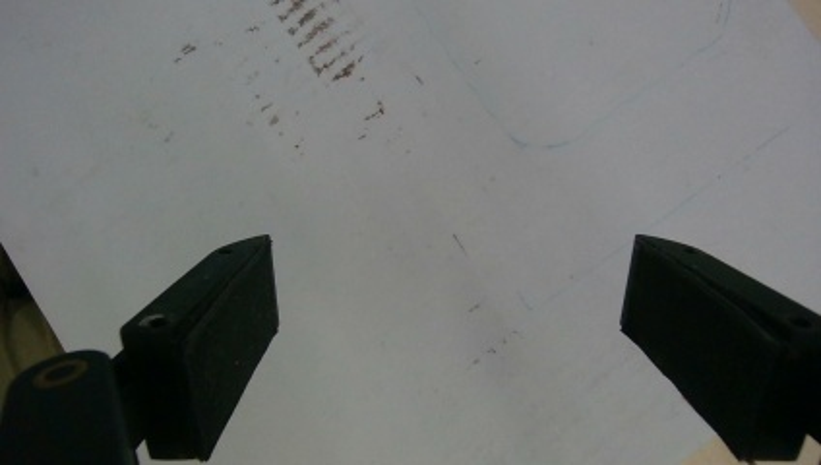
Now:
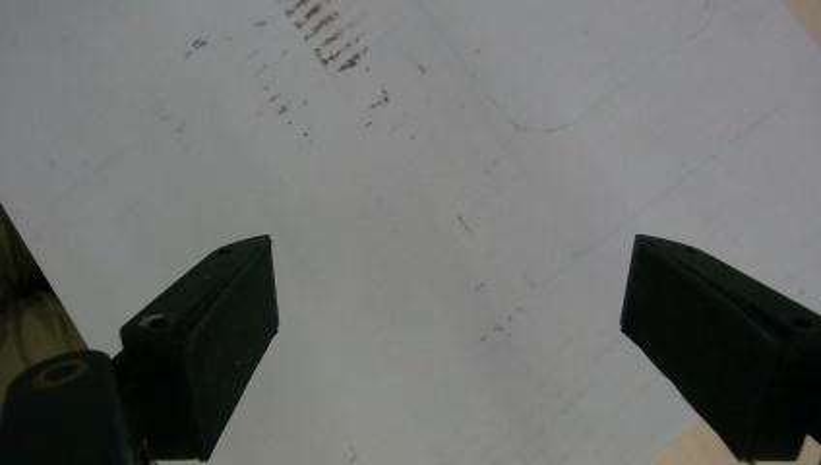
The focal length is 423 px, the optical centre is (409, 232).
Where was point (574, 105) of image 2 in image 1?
[576, 120]
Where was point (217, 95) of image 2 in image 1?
[207, 104]
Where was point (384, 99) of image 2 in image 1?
[379, 111]
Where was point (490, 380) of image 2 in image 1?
[483, 404]
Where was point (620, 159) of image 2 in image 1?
[623, 178]
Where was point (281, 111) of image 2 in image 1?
[272, 121]
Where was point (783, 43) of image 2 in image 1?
[797, 58]
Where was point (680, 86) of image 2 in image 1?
[688, 101]
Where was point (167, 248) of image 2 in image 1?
[154, 262]
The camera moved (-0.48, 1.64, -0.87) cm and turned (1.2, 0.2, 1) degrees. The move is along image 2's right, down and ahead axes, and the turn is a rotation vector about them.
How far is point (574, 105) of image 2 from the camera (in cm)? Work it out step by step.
Same point in image 1: (576, 120)
Lens distortion: small
With the camera's turn undone = (576, 120) rotated by (-1.2, -0.2, -1) degrees = (572, 127)
Disparity in y = 127 - 105 = 22 px
Pixels from centre = 127 - 232 = -105 px
Depth = (focal length * move down - pixels from centre * move ahead) / disparity = (423 * 1.64 - (-105) * (-0.87)) / 22 = (693.72 - 91.35) / 22 = 602.37 / 22 = 27.4 cm
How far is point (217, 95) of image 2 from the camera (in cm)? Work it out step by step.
Same point in image 1: (207, 104)
Lens distortion: small
With the camera's turn undone = (207, 104) rotated by (-1.2, -0.2, -1) degrees = (204, 117)
Disparity in y = 117 - 95 = 22 px
Pixels from centre = 117 - 232 = -115 px
Depth = (focal length * move down - pixels from centre * move ahead) / disparity = (423 * 1.64 - (-115) * (-0.87)) / 22 = (693.72 - 100.05) / 22 = 593.67 / 22 = 27.0 cm
